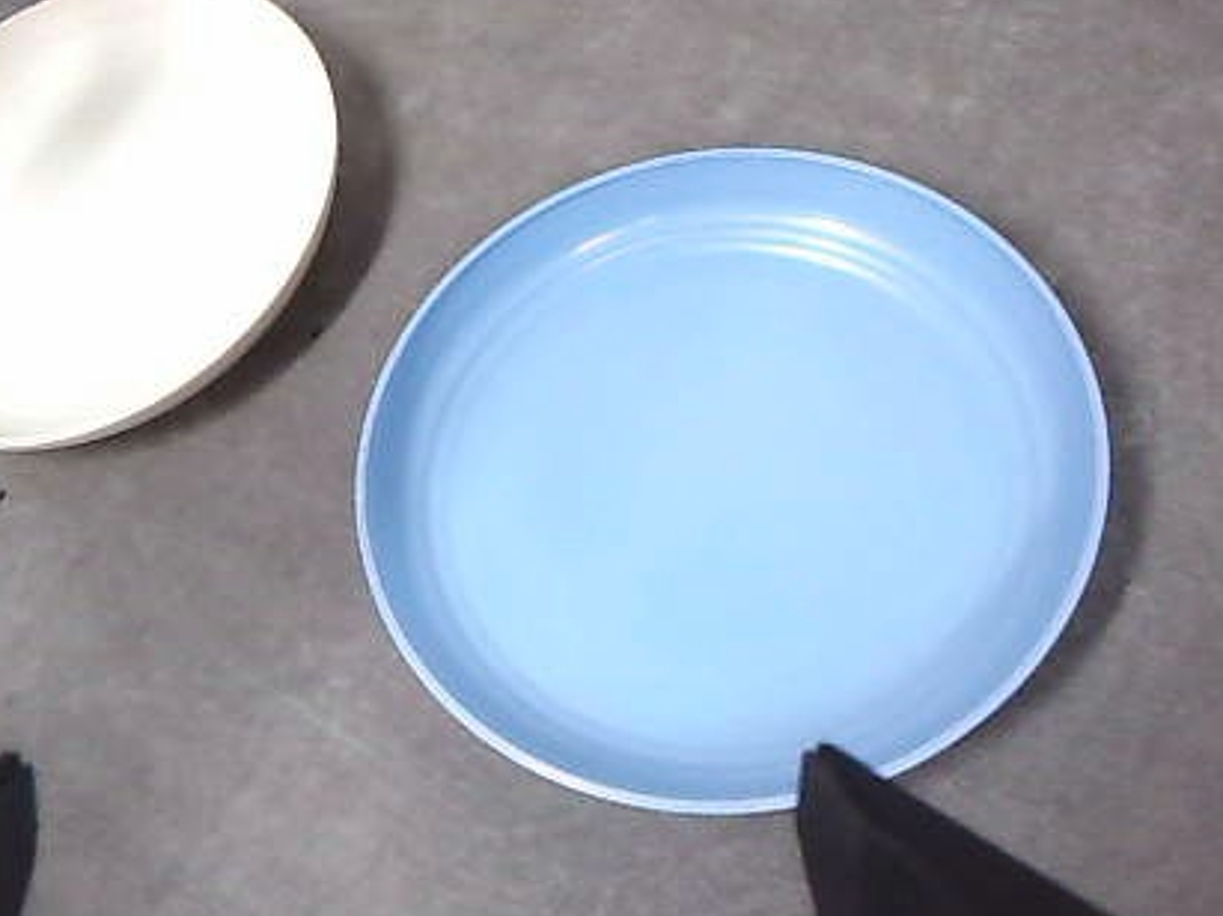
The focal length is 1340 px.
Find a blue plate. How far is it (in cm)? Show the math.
Position in the image: (739, 477)
Opposite edges: (372, 593), (1092, 366)
Apparent size = √((1092 - 372)² + (593 - 366)²) = 755 px
Actual size ≈ 19.9 cm
Distance from the camera = focal length × actual size / apparent size = 1340 × 19.9 / 755 = 35.3 cm
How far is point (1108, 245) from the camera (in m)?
0.39
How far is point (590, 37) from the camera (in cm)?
47.2
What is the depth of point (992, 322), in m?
0.37
